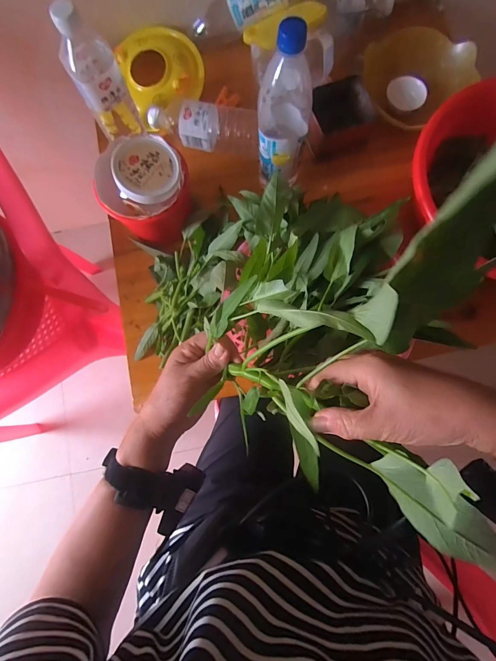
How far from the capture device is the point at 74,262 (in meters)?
0.99

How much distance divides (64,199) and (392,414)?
1.17 metres

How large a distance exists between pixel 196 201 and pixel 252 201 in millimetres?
142

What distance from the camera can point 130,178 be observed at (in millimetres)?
423

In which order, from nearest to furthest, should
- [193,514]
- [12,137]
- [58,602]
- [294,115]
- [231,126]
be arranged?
1. [58,602]
2. [294,115]
3. [193,514]
4. [231,126]
5. [12,137]

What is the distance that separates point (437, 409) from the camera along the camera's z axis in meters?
0.22

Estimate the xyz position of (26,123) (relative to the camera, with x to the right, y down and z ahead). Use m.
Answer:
(-0.577, -0.540, 0.851)

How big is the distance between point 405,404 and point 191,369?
198 mm

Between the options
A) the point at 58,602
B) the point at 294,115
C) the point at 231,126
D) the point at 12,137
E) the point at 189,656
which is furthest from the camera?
the point at 12,137

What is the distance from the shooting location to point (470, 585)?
418 millimetres

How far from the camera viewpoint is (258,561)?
294 mm

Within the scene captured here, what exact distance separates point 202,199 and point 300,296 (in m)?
0.25

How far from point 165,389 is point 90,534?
162 millimetres

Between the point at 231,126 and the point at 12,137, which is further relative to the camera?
the point at 12,137

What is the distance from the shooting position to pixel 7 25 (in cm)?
70.6

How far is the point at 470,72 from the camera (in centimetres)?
52.9

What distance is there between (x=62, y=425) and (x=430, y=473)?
1071mm

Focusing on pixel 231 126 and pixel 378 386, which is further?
pixel 231 126

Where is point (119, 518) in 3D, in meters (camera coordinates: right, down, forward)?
(-0.134, 0.196, 0.342)

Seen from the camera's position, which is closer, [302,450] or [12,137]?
[302,450]

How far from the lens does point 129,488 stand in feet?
1.08

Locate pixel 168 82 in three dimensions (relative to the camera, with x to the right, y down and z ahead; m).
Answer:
(-0.134, -0.419, 0.552)

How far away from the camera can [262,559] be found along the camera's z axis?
0.30 m
